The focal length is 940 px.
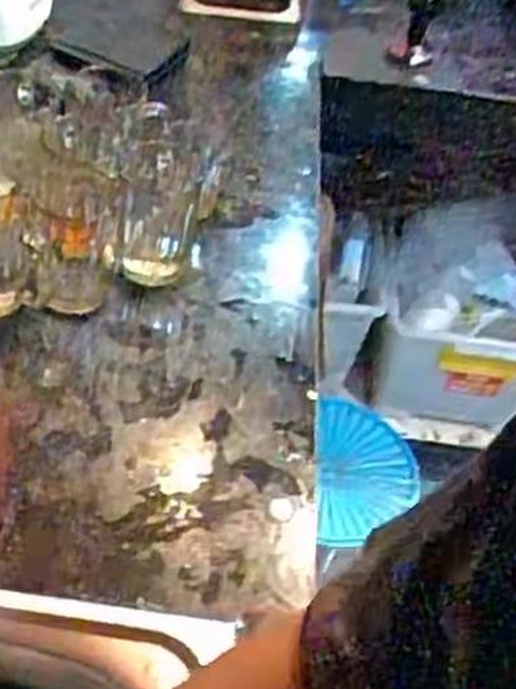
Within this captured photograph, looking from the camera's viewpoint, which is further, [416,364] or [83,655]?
[416,364]

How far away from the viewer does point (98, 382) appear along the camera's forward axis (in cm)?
80.5

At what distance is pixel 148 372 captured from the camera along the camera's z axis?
32.29 inches

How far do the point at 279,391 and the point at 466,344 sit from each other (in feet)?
2.845

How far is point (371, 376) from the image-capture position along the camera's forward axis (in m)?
1.703

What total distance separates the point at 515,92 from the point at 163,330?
0.677m

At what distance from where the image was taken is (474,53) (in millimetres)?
1277

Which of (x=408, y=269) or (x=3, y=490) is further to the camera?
(x=408, y=269)

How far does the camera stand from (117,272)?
88.8 centimetres

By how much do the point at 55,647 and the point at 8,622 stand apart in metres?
0.039

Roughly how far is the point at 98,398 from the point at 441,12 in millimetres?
776

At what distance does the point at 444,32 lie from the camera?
4.231ft

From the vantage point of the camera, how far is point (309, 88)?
4.013 ft

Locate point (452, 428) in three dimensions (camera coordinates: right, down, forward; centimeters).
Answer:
(35.3, 15.7, 177.0)

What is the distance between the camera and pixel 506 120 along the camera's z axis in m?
1.596

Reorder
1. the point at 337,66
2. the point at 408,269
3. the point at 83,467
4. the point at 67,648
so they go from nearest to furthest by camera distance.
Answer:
1. the point at 67,648
2. the point at 83,467
3. the point at 337,66
4. the point at 408,269

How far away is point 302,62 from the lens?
49.77 inches

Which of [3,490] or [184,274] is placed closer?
[3,490]

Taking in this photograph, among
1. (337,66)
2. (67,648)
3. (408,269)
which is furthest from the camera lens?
(408,269)

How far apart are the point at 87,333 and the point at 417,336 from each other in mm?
873

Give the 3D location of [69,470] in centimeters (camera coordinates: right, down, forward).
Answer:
(-15.0, 10.1, 73.2)

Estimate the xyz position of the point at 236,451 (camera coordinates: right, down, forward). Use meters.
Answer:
(-0.018, 0.088, 0.771)

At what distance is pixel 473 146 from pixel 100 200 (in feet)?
3.014
